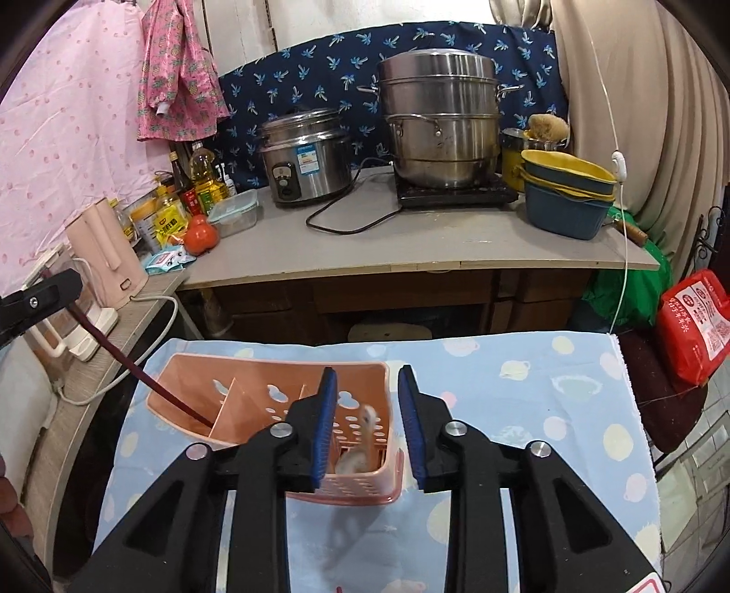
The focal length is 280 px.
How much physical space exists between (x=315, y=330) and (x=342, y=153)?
50.0 cm

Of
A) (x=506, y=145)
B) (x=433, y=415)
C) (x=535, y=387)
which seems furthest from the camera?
(x=506, y=145)

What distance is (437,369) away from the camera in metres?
0.324

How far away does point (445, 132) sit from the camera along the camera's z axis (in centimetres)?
48.2

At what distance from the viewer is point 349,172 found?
74.9cm

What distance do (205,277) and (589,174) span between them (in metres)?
0.895

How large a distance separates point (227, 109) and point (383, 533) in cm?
120.5

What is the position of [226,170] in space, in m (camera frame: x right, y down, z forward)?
(-0.587, -0.570, 0.979)

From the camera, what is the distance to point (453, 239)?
19.68 inches

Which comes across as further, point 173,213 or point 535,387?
point 173,213

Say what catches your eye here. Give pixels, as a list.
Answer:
- blurred white ceramic soup spoon [353, 461]

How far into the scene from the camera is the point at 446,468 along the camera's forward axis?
0.214 ft

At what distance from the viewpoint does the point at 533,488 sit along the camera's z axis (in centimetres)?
5.2

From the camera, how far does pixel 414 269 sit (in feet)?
1.515

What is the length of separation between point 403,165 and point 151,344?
69.1 centimetres

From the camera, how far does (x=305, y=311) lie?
728 millimetres

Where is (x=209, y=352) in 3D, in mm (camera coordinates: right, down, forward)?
(-254, 74, 401)

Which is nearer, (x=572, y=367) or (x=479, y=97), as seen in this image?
(x=572, y=367)
